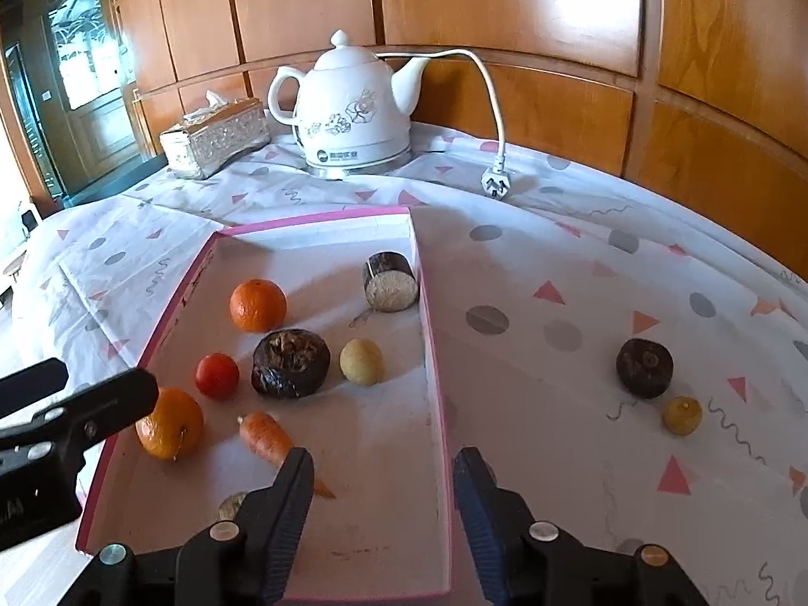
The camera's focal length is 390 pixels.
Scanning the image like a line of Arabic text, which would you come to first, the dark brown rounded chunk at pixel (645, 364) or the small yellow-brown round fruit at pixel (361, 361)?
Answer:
the dark brown rounded chunk
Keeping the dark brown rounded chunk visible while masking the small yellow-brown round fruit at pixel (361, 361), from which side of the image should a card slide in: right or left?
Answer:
left
